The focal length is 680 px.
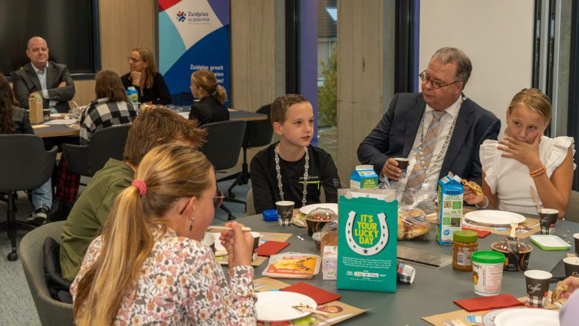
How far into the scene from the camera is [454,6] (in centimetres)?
497

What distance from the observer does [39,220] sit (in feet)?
17.9

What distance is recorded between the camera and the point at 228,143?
556 cm

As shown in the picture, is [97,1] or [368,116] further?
[97,1]

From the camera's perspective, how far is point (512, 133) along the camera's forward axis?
122 inches

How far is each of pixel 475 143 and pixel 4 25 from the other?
6106mm

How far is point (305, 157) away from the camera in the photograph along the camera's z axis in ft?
11.1

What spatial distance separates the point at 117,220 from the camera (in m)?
1.59

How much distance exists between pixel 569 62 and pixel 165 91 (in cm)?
406

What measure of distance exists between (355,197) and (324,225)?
443mm

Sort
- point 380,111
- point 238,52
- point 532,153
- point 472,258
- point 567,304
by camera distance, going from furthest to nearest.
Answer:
point 238,52 → point 380,111 → point 532,153 → point 472,258 → point 567,304

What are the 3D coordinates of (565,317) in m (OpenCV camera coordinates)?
(0.52, 0.29, 1.28)

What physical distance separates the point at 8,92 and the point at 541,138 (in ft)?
11.6

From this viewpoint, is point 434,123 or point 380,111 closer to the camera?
point 434,123

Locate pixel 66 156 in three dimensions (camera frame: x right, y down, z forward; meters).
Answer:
(-1.70, -0.05, 5.22)

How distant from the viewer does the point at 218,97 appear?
19.2ft

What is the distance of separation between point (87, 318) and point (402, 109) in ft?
8.60

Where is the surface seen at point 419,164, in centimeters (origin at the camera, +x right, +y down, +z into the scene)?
(70, 1, 370)

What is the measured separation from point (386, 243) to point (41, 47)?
19.5ft

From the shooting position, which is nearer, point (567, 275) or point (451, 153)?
point (567, 275)

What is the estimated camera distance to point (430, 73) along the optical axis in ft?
12.0

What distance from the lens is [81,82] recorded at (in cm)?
804

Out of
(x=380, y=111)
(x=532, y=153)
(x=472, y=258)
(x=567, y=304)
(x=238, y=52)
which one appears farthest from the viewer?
(x=238, y=52)
